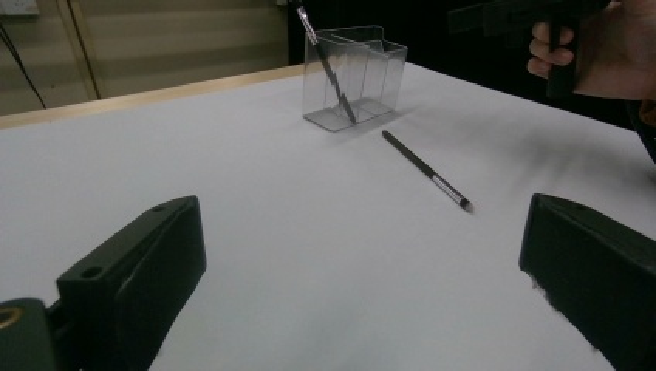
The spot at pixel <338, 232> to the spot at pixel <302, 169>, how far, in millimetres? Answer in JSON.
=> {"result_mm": 92}
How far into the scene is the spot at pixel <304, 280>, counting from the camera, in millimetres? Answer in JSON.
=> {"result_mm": 218}
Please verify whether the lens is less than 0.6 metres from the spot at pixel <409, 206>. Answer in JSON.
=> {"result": true}
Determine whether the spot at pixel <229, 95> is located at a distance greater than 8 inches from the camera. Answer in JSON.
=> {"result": true}
